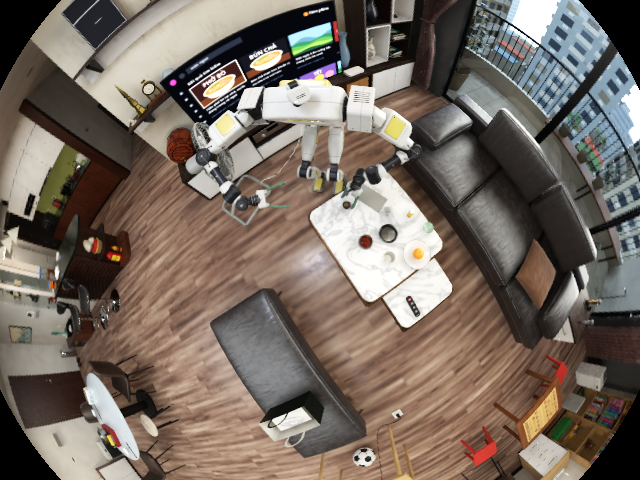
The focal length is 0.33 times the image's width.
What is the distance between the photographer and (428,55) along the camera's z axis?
1543mm

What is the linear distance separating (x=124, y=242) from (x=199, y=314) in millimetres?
1790

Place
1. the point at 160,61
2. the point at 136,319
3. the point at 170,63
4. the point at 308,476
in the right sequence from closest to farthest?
the point at 160,61 → the point at 170,63 → the point at 308,476 → the point at 136,319

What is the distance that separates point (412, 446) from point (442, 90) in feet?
13.63

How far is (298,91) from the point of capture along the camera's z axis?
71.5 centimetres

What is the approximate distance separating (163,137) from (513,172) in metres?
3.09

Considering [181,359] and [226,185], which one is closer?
[226,185]

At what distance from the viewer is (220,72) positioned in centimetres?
109.9

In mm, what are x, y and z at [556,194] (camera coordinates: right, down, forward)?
(1815, -349, 868)

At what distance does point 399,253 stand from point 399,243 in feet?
0.22

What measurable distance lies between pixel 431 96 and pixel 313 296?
9.387ft

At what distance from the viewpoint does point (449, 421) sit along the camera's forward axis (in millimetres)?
1277

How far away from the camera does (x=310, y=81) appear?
2.629 feet

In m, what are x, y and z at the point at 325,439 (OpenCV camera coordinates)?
(0.041, 1.483, 1.088)

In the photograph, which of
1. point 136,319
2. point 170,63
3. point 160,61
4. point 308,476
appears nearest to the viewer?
point 160,61

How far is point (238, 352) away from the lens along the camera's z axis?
132.8 cm

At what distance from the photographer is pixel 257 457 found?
141.0 cm

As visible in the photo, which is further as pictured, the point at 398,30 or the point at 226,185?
the point at 398,30

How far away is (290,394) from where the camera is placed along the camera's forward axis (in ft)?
3.96

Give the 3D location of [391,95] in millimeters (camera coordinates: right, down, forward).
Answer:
(910, -1840, 2170)

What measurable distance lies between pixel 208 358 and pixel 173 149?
6.655 feet

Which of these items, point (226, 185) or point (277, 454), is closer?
point (226, 185)

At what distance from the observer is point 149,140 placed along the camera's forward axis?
4.445ft
